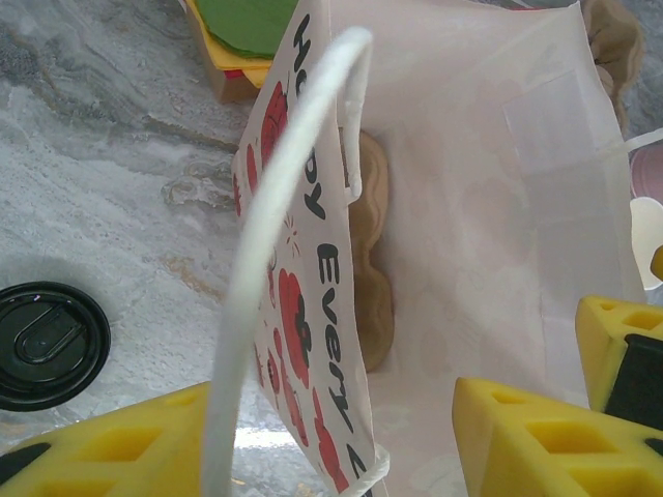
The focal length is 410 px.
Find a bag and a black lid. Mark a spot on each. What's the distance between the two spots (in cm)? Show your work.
Bag: at (489, 113), depth ≈ 22.1 cm
Black lid: at (54, 328), depth ≈ 30.1 cm
Gap in the image plane ≈ 32.3 cm
Depth gap = 30.1 - 22.1 = 8.0 cm
Straight-line distance = sqrt(gap in the image plane^2 + depth gap^2) = sqrt(32.3^2 + 8.0^2) = 33.3 cm
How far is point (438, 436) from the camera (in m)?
0.251
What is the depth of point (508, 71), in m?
0.196
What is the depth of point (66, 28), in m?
0.323
